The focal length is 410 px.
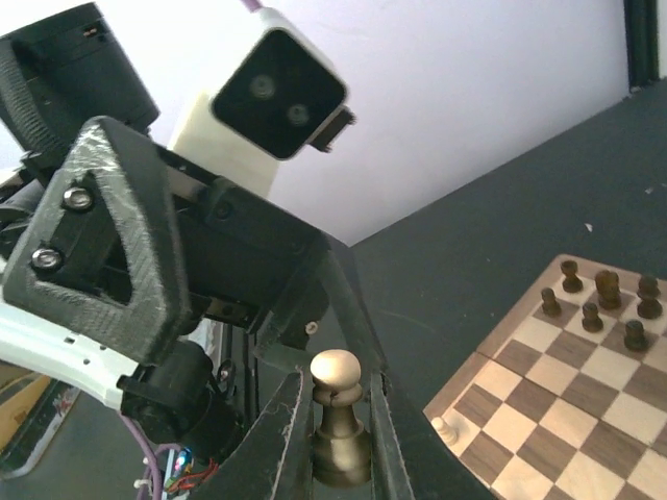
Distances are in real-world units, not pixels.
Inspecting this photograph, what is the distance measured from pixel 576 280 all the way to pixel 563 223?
0.437 ft

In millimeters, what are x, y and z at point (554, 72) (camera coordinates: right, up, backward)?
(357, 283, -638)

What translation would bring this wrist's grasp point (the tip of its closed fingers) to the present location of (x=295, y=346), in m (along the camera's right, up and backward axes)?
(-0.018, -0.010, -0.091)

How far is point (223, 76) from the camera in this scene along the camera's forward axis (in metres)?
0.147

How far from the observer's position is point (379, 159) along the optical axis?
66.5 centimetres

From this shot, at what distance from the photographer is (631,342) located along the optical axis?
1.031ft

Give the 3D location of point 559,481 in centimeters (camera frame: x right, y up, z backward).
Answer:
(15.8, -15.9, -27.8)

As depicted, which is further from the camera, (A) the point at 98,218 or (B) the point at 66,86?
(B) the point at 66,86

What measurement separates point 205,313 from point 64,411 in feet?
2.243

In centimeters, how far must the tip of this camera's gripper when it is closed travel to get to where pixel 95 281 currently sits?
8.7

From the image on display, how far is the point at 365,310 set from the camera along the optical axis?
0.155 meters

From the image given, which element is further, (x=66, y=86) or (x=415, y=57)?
(x=415, y=57)

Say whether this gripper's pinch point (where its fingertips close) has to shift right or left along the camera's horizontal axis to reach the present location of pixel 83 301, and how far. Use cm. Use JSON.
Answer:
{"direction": "left", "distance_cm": 6.9}

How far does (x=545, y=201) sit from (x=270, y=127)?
0.474m

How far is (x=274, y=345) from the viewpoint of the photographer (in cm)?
18.0

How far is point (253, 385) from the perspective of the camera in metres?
0.524

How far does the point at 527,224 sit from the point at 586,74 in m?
0.331

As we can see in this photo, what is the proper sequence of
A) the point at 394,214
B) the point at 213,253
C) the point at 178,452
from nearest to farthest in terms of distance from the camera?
1. the point at 213,253
2. the point at 178,452
3. the point at 394,214

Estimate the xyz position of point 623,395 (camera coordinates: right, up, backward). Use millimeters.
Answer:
(217, -106, -297)

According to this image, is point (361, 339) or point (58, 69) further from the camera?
point (58, 69)

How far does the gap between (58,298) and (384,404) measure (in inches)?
3.84

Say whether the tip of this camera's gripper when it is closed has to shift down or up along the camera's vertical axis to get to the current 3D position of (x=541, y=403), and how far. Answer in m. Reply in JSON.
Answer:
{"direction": "down", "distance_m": 0.087}

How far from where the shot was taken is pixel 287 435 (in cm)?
6.3

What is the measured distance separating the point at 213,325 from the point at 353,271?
21.54 inches

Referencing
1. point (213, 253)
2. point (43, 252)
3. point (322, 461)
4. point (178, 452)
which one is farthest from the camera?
point (178, 452)

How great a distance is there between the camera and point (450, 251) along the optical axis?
0.539 m

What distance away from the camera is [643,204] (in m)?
0.446
